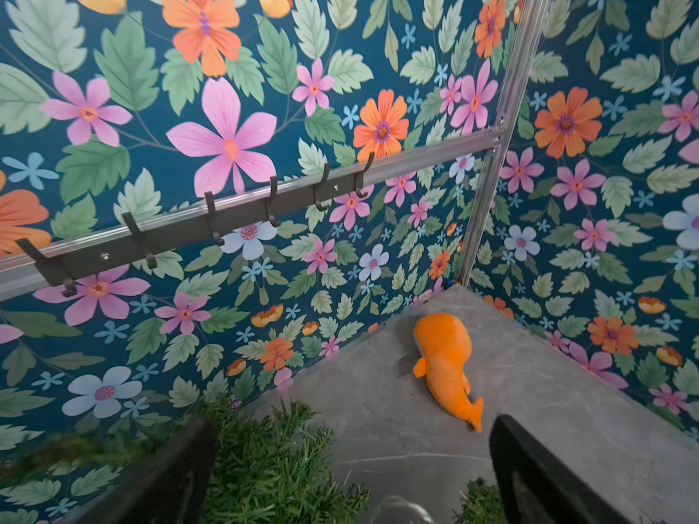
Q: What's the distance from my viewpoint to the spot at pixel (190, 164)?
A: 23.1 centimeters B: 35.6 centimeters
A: B
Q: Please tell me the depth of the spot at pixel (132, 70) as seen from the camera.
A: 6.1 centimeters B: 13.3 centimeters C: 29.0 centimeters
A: C
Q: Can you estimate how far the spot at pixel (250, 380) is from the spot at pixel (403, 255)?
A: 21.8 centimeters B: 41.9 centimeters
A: B
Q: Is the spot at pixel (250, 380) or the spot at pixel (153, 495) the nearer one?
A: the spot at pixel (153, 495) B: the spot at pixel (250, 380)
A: A
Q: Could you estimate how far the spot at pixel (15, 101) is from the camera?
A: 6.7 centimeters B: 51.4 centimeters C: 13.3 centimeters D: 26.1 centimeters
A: D
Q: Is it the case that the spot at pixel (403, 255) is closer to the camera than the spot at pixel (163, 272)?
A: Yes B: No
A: B
